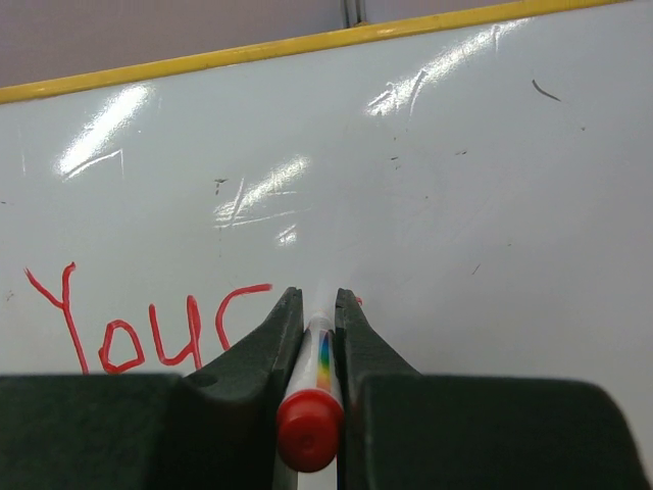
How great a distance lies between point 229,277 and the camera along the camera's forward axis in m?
0.182

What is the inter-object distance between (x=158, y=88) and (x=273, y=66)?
4.5cm

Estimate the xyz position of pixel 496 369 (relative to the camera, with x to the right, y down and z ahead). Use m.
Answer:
(0.070, 0.051, 0.178)

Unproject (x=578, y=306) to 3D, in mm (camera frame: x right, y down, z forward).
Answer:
(99, 24, 169)

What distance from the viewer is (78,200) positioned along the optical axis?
0.181 meters

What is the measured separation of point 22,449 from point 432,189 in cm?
15.1

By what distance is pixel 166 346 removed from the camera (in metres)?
0.195

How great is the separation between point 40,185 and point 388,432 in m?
0.195

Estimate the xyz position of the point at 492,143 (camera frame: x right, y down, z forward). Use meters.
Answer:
(0.061, -0.037, 0.159)

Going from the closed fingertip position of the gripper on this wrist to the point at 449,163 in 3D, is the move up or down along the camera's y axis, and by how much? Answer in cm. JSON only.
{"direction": "up", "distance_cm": 4.9}

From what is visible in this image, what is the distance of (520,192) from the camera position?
0.162 m

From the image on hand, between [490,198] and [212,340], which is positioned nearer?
[490,198]

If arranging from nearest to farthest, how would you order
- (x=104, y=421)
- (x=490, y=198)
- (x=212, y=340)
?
(x=104, y=421) < (x=490, y=198) < (x=212, y=340)

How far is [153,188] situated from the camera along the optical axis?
176 mm

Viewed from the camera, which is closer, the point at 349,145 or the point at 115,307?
the point at 349,145

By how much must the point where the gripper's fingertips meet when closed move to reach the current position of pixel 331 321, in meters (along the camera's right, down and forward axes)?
(0.003, 0.012, 0.029)

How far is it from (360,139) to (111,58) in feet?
1.792

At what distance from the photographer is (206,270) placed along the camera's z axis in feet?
0.598

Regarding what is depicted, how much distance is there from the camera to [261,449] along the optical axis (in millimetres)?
68

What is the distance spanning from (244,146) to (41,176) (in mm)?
85

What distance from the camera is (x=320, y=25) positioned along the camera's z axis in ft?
2.417

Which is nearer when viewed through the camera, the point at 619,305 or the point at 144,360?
the point at 619,305

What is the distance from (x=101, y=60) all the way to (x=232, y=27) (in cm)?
19.0

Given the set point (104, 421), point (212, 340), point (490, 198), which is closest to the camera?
point (104, 421)

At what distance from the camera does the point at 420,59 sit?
0.510 feet

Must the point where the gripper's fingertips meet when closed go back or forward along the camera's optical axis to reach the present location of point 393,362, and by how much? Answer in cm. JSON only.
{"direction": "back", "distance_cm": 6.3}

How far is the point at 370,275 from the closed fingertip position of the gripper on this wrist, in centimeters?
3.4
